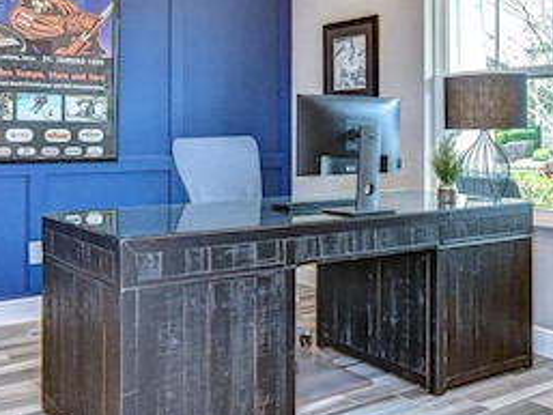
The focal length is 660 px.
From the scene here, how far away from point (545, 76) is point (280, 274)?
1.93 metres

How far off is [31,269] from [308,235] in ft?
6.87

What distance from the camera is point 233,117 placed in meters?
4.62

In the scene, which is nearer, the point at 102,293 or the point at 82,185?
the point at 102,293

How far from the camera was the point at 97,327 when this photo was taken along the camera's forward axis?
2.15 m

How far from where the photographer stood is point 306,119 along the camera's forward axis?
276 centimetres

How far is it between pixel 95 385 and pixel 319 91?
2924 mm

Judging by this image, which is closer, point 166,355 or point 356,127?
point 166,355

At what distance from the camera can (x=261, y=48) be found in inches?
186

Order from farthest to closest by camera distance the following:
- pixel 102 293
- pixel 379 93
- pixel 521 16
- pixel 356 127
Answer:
pixel 379 93
pixel 521 16
pixel 356 127
pixel 102 293

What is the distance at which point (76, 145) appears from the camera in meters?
3.84

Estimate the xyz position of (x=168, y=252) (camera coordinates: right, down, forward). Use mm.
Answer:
(-347, 135, 2095)

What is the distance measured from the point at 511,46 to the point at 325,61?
4.27 feet

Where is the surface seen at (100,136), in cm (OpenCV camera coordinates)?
(-109, -44, 394)

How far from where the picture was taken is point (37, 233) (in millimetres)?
3793

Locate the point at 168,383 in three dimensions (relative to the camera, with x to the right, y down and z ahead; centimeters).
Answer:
(-35, 55, 217)

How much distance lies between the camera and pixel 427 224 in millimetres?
2821

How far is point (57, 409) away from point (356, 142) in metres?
1.62

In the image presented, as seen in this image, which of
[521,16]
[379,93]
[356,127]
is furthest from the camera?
[379,93]

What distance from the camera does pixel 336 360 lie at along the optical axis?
3.39m

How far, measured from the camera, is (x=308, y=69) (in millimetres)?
4732

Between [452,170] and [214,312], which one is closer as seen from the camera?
[214,312]

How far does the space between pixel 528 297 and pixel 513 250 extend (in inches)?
10.6
